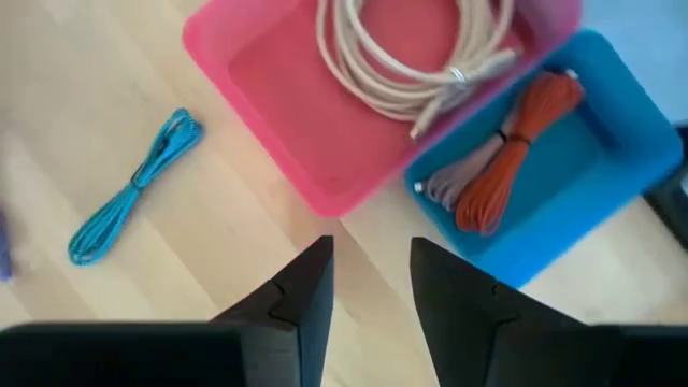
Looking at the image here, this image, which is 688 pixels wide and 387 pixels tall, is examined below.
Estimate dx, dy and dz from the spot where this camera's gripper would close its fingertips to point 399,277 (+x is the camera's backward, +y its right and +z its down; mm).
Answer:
(-219, 44, 63)

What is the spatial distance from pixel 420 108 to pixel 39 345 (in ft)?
0.997

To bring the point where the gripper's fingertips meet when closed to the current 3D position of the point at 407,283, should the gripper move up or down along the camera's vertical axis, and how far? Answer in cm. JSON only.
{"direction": "down", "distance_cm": 6.8}

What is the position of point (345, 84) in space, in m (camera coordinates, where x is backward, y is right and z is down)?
(-0.299, 0.003, -0.092)

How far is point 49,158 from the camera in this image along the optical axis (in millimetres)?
320

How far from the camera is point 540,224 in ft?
1.017

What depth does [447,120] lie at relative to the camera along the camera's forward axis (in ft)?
0.961

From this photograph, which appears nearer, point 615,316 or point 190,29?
point 190,29

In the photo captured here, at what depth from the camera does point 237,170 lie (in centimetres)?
32.3

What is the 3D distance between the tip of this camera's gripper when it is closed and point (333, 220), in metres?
0.217

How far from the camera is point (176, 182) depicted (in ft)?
1.058

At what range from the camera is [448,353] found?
8.0cm

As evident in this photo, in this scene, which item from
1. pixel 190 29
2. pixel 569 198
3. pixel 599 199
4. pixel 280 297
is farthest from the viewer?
pixel 569 198

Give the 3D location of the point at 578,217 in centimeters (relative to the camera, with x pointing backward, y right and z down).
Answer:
(-28.1, 19.3, 2.1)

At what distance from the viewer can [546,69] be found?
29.6 cm

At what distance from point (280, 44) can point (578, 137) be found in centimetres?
29.0

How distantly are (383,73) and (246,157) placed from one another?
0.148 metres

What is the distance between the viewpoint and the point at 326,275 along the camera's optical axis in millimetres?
83

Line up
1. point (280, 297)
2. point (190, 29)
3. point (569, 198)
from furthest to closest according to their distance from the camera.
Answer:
point (569, 198) > point (190, 29) > point (280, 297)

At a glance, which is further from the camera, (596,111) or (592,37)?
(596,111)

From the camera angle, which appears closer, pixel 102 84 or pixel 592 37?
pixel 592 37

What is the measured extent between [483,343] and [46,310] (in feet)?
1.338

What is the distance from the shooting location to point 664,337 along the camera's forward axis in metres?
0.035

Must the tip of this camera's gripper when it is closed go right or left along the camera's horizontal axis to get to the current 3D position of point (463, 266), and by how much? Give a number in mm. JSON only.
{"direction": "right", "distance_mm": 19}

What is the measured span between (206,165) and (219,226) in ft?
0.191

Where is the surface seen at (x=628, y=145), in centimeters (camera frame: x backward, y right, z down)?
(-29.7, 24.7, -4.0)
